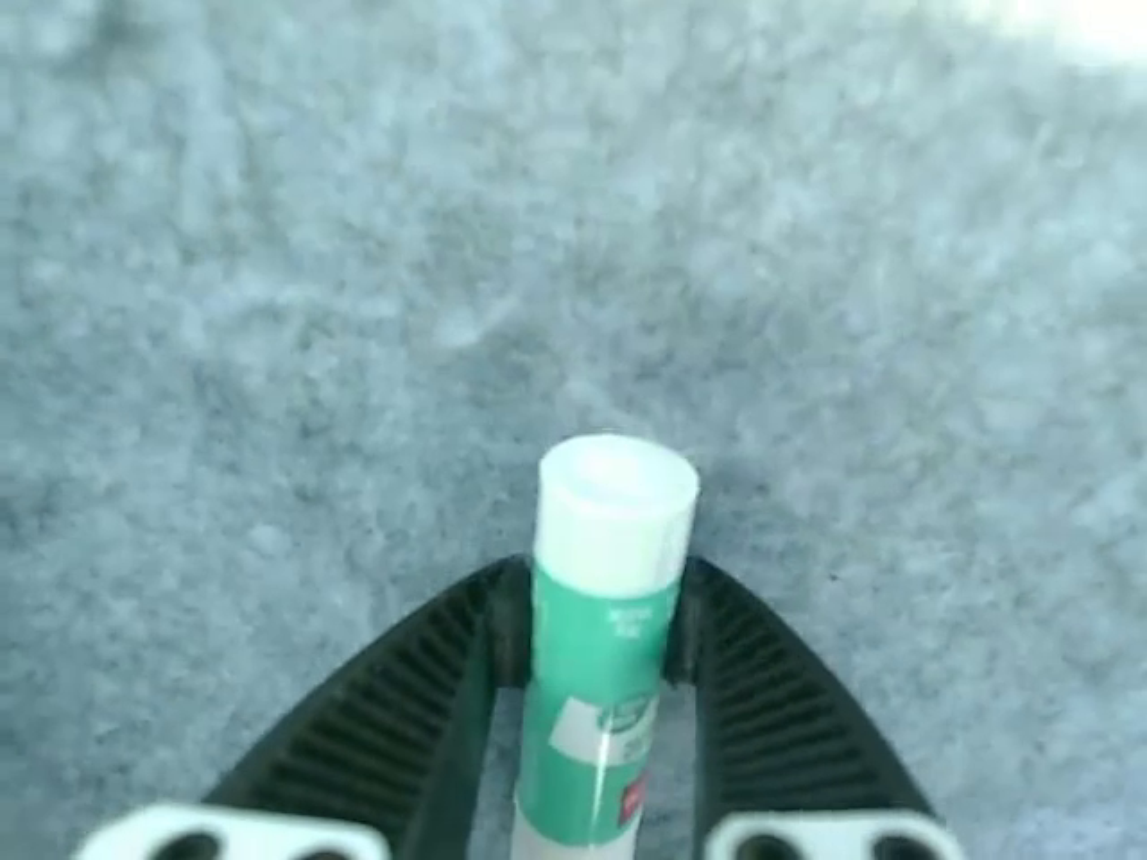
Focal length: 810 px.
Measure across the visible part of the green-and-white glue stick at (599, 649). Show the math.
Actual size ≈ 1.7 cm
Edge pixels: (533, 645), (662, 654)
Size in the image = √((662 - 533)² + (654 - 645)²) = 129 px
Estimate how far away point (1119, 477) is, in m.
0.110
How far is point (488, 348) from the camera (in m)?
0.103
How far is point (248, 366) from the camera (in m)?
0.105
